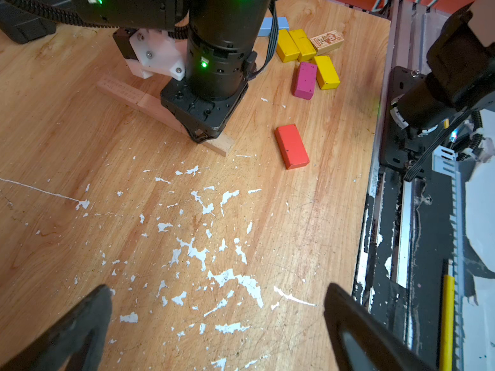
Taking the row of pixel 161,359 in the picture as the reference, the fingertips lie above it.
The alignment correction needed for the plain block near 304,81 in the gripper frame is 14.2 cm to the right and 5.5 cm up.
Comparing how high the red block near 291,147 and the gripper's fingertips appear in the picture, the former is higher.
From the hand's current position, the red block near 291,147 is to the right.
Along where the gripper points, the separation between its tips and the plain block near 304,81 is 31.7 cm.
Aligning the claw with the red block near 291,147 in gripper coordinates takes 10.6 cm to the right and 2.0 cm down.
